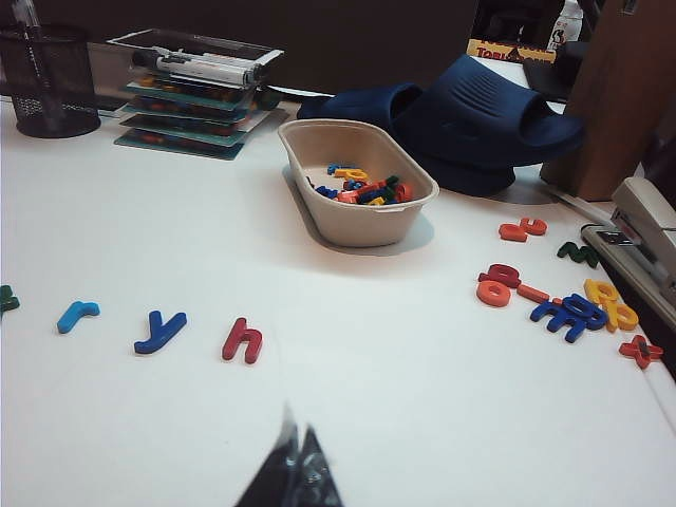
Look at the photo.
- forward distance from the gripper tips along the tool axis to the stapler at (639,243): 0.293 meters
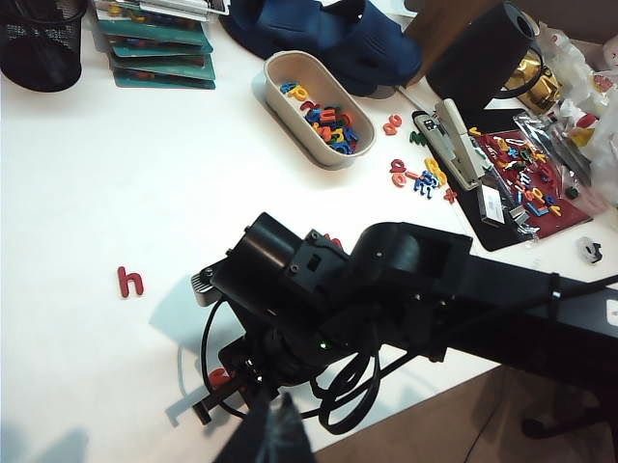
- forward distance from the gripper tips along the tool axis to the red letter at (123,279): 0.298 meters
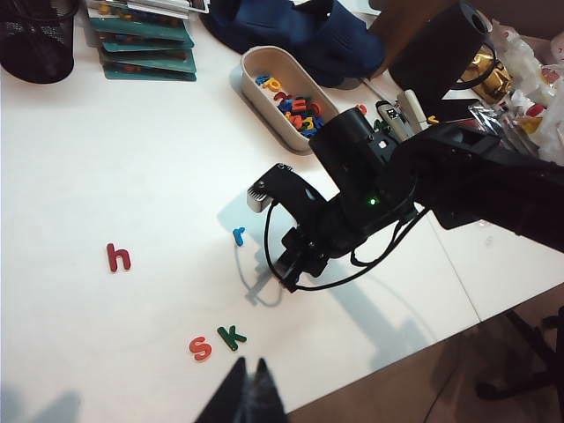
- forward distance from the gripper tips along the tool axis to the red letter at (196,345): 0.247 meters
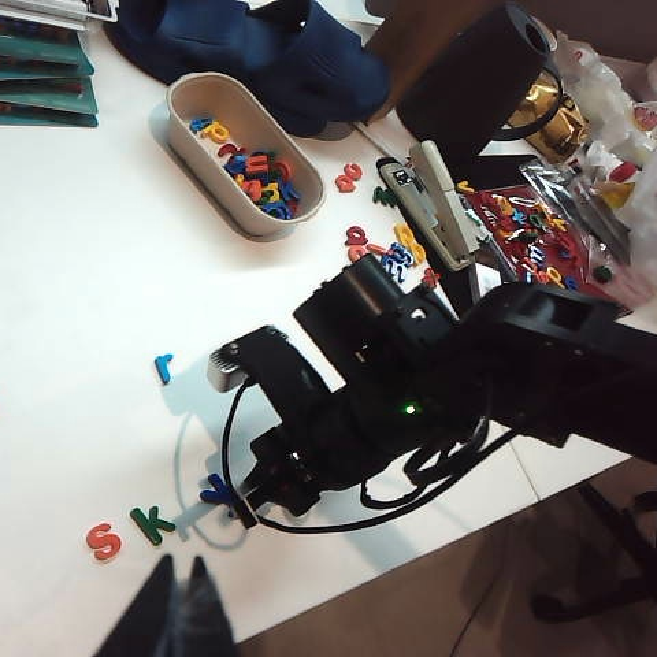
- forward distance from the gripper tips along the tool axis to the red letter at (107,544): 0.245 meters
